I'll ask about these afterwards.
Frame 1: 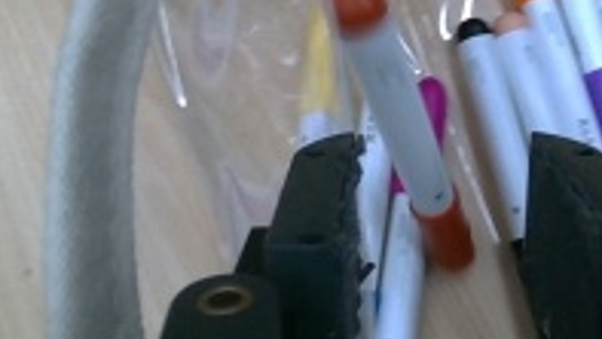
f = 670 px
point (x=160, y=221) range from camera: 10.2 in.
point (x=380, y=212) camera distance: 9.8 in.
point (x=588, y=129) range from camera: 9.7 in.
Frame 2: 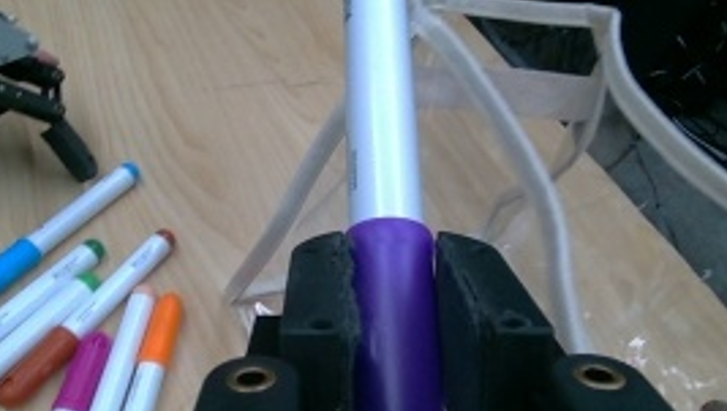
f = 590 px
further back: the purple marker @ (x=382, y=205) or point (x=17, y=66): Point (x=17, y=66).
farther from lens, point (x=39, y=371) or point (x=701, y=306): Point (x=701, y=306).
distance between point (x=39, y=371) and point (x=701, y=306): 18.2 in.
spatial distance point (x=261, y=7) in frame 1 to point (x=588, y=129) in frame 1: 5.5 in.
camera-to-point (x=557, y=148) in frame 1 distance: 3.8 in.
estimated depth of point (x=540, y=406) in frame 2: 2.9 in.
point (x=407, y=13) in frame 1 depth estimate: 10.6 in.
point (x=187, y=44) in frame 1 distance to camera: 10.6 in.
